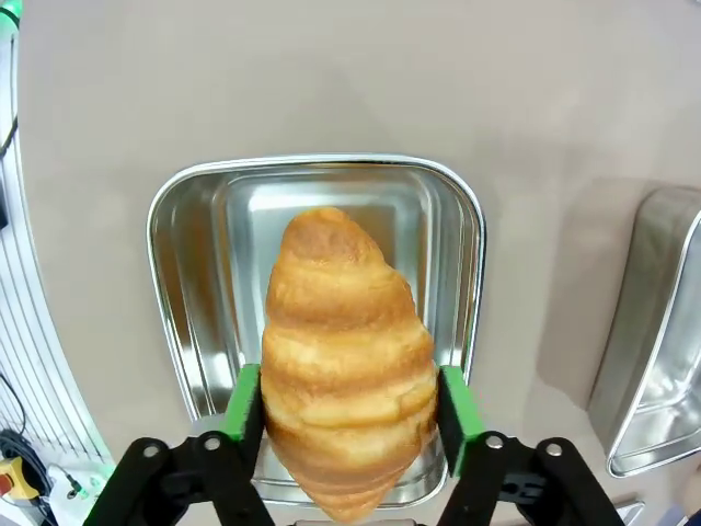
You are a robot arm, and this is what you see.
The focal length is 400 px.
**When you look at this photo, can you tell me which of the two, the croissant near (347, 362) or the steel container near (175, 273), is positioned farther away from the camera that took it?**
steel container

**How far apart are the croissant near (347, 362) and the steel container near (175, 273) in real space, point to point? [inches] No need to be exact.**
4

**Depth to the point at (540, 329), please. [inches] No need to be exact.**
8

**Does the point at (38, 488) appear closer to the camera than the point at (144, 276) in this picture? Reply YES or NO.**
NO

